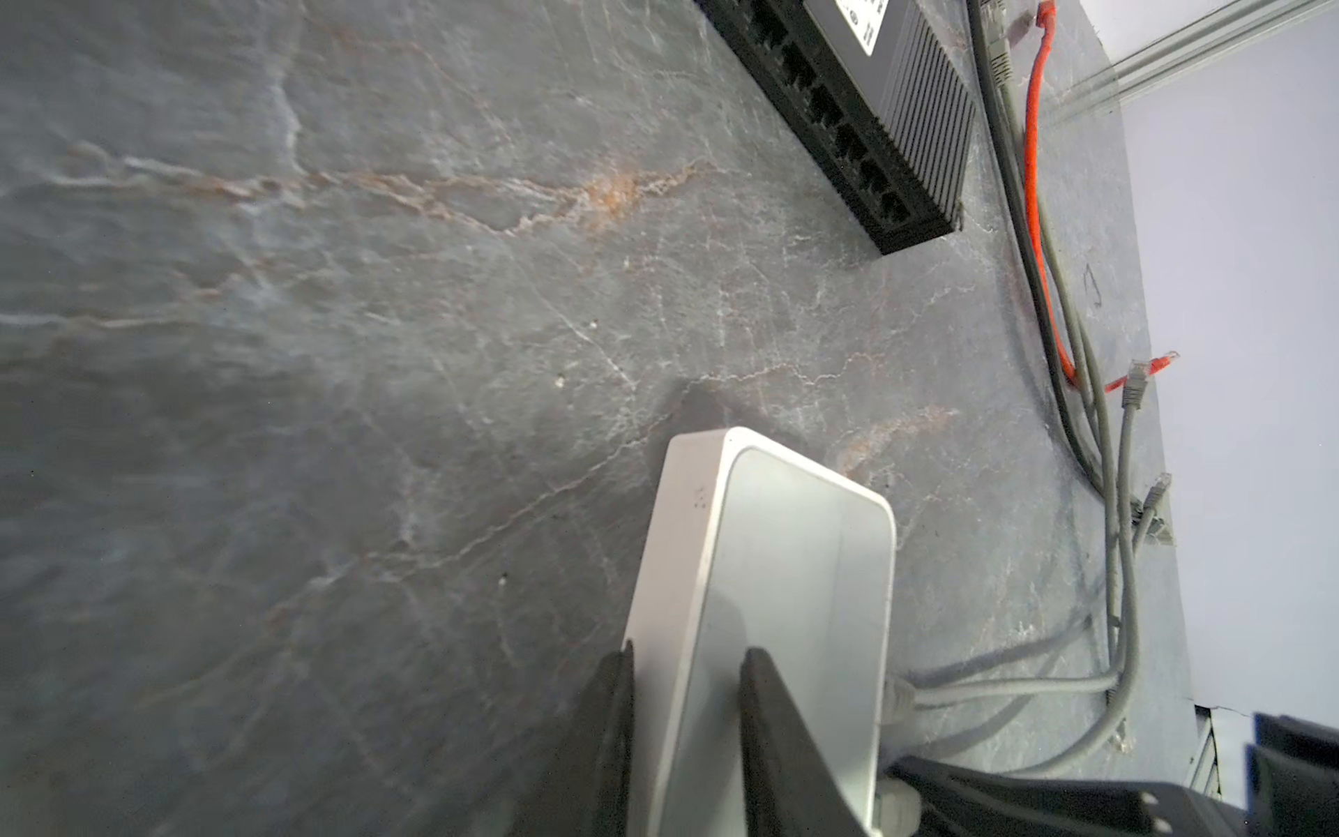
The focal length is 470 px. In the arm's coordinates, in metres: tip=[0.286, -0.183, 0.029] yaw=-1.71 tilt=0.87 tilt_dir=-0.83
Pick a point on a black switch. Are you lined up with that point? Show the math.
Black switch: pixel (869, 109)
Spot straight below the gripper: (673, 684)
Error right in the image ≈ 0.066 m
Error up in the image ≈ 0.144 m
Image right, in the arm's axes = (cos(yaw), sin(yaw)) = (cos(-1.71), sin(-1.71)) = (-0.139, -0.990)
Image up, in the arm's axes = (-sin(yaw), cos(yaw)) = (0.990, -0.139)
Move = error right × image right + error up × image up = 0.066 × (-0.139, -0.990) + 0.144 × (0.990, -0.139) = (0.133, -0.085) m
Goal = tip + move = (0.286, -0.183) + (0.133, -0.085) = (0.419, -0.268) m
Distance to move = √(0.133² + (-0.085)²) = 0.158 m
Lined up (within 0.02 m)? 0.158 ≥ 0.02, so no
